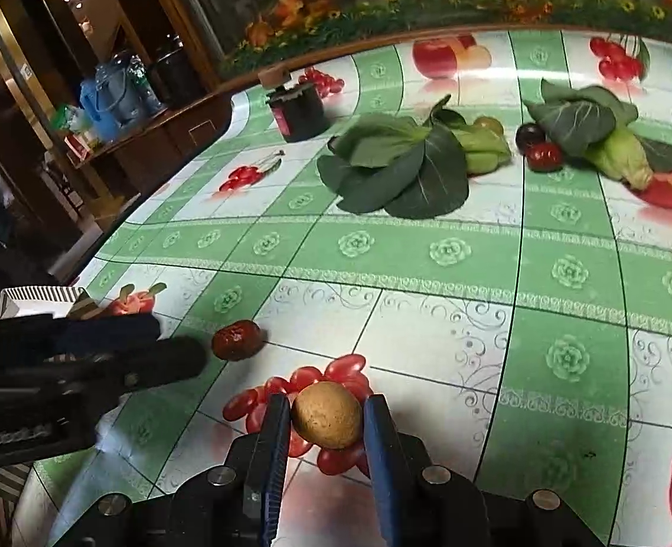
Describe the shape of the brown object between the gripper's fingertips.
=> Round, like a ball
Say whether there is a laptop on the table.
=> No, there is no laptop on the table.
Compute the norm of the vector from the red fruit at 545,156 to the small round brown fruit at 326,413.
=> The distance is about 0.223 m.
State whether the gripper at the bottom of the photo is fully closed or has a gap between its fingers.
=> Open, with a gap between its fingers
